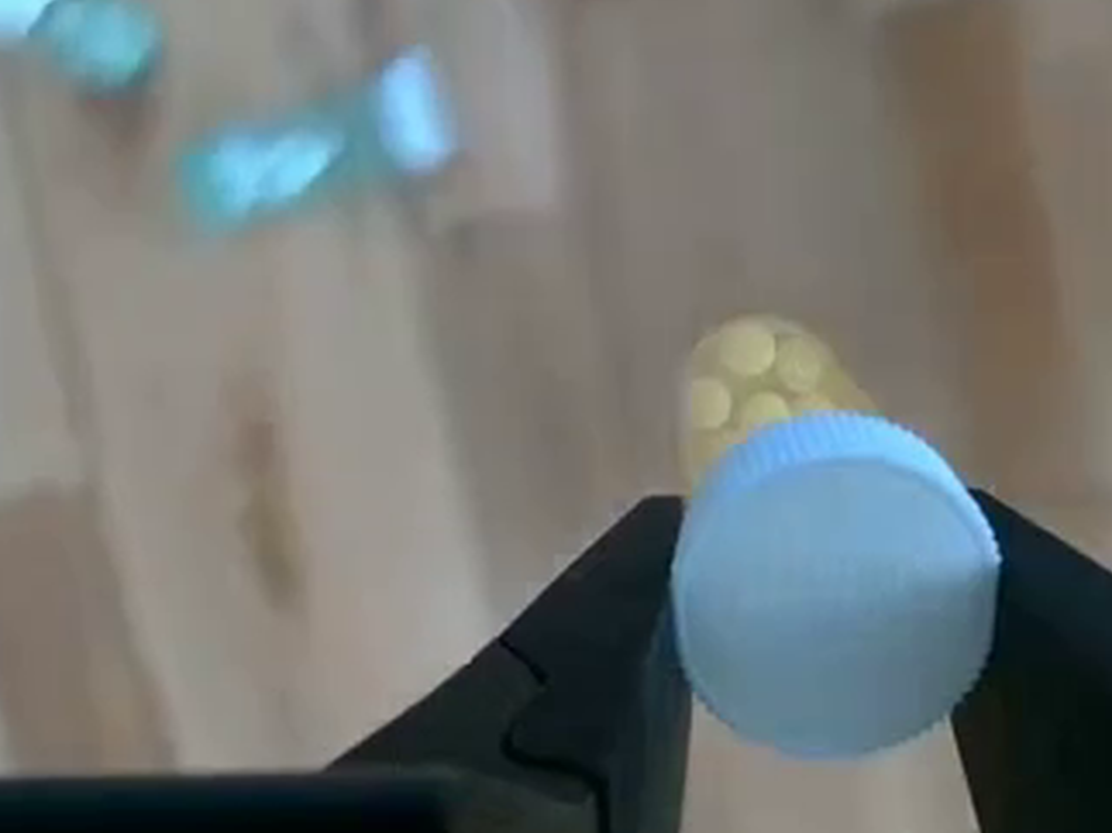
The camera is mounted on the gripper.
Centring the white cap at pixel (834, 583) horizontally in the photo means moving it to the left.
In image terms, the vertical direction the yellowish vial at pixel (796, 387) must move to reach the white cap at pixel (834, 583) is down.
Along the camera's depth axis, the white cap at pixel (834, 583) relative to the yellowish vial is closer.
